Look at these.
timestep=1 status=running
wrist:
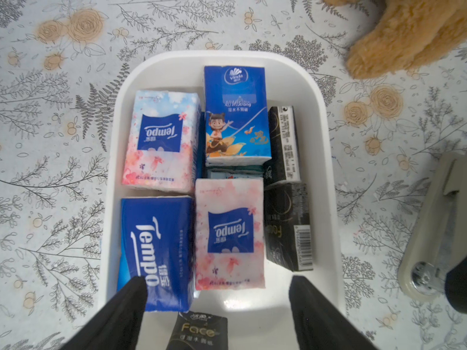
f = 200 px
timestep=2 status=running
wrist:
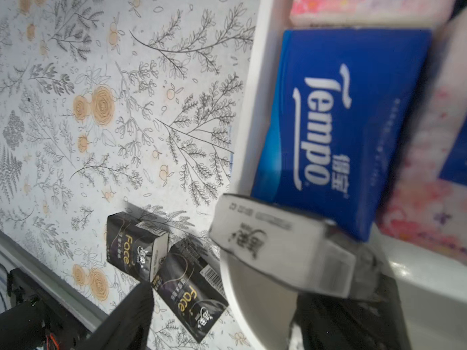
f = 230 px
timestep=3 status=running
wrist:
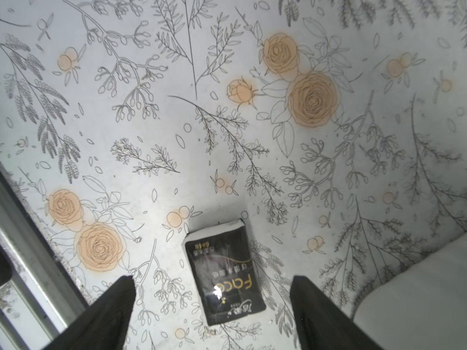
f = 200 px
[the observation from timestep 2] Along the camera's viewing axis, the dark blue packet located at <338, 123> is 86 mm out.
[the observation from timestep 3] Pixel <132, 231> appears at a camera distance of 151 mm.
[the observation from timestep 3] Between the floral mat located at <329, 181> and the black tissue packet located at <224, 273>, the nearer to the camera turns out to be the black tissue packet.
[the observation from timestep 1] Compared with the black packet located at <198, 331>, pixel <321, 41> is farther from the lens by 98 mm.
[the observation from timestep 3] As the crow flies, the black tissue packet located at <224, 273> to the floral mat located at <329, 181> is 105 mm.
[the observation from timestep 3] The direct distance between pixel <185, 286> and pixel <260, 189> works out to 98 mm.
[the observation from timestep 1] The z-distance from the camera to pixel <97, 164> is 195 mm.
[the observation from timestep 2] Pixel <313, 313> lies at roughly 83 mm from the camera.
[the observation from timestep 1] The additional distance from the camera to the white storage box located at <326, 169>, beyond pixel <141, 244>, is 21 mm.
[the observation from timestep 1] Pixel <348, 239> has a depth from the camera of 213 mm.
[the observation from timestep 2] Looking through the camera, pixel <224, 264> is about 111 mm away.
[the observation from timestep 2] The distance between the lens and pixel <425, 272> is 133 mm.
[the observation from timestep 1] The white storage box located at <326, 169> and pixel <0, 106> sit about 332 mm from each other.
